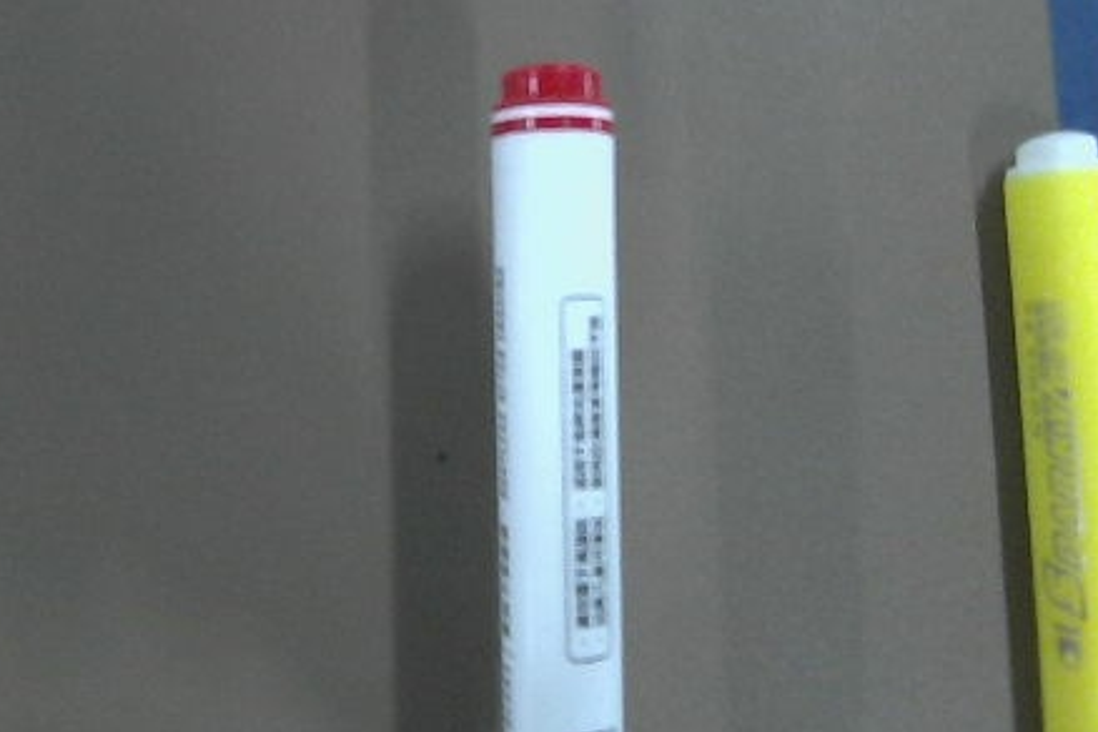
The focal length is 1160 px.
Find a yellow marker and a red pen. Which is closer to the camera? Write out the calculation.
Yellow marker: pixel (1084, 505), depth ≈ 16.9 cm
Red pen: pixel (557, 477), depth ≈ 13.2 cm
Comparison: 13.2 < 16.9
Answer: red pen
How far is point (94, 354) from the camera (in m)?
0.184
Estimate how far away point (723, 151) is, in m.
0.184
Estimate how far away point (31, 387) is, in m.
0.184
